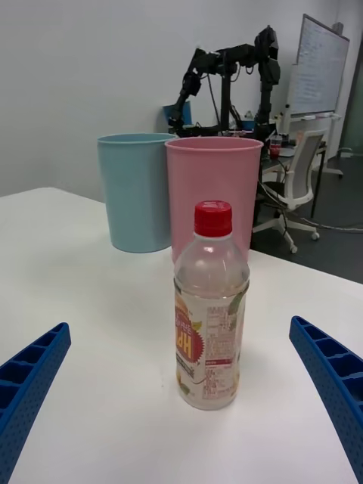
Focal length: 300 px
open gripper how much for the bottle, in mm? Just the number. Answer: 63
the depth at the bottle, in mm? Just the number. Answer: 248
